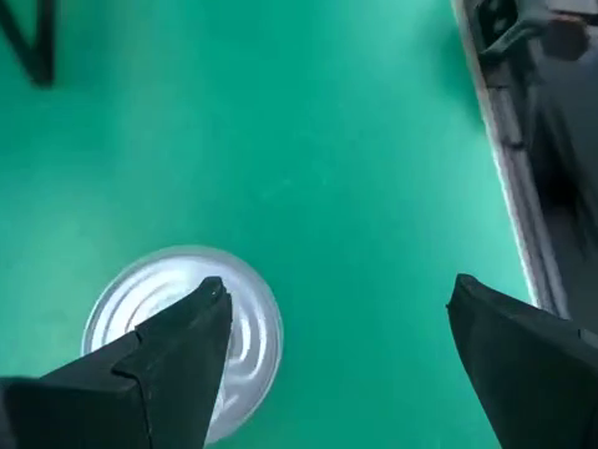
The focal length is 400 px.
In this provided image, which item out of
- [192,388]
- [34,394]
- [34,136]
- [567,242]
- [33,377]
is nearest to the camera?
[34,394]

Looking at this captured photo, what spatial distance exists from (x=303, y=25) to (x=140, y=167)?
16.3cm

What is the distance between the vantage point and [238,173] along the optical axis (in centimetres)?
25.2

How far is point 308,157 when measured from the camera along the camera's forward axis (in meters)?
0.267

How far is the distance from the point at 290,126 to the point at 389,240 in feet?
0.328

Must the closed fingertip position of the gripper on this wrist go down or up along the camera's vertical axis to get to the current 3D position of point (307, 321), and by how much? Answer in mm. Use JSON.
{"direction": "down", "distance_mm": 36}

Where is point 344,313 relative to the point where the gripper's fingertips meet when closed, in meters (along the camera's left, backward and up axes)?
(-0.016, -0.132, -0.033)

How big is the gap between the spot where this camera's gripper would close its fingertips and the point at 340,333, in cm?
13.5

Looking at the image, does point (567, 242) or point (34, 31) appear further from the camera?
point (567, 242)

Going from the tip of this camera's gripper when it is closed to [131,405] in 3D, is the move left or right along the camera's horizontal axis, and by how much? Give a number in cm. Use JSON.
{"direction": "left", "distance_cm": 3.5}

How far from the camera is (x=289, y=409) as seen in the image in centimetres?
21.7

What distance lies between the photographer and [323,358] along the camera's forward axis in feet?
0.753

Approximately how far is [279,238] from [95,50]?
166 millimetres

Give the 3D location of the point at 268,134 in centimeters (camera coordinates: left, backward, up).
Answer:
(2.0, -26.6, 5.9)

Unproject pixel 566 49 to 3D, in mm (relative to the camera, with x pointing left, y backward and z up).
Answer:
(-231, -343, 151)

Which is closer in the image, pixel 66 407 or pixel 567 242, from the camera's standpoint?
pixel 66 407

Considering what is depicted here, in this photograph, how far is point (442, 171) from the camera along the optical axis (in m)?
0.292

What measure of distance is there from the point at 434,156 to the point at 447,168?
0.045 ft

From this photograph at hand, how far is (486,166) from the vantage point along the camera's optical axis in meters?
0.304

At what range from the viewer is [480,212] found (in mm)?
289

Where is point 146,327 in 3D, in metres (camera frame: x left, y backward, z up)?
(0.029, -0.075, -0.019)

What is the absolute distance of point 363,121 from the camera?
0.288 m

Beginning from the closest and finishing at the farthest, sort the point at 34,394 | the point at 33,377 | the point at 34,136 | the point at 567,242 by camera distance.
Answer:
the point at 34,394
the point at 33,377
the point at 34,136
the point at 567,242

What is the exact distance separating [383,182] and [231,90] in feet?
0.392

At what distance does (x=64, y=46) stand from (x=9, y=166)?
0.278ft

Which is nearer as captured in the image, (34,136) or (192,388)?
(192,388)

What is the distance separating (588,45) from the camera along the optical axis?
354 millimetres
